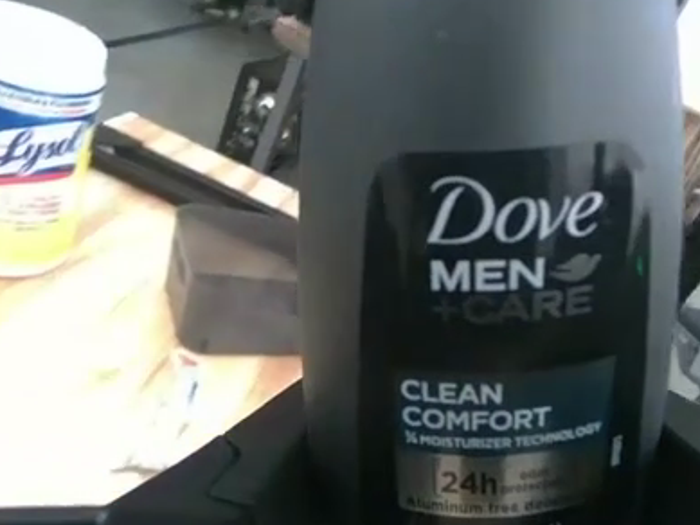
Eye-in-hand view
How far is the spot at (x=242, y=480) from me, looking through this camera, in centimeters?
6.4 centimeters.
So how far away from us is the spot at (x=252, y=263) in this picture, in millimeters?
The camera is 605 millimeters from the spot at (x=252, y=263).
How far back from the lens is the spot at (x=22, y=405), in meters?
Depth: 0.458 meters.
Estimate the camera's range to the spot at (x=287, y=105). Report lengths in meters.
It's 2.118 meters away.
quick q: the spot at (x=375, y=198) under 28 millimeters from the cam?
No.
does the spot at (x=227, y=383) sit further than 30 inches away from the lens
No.
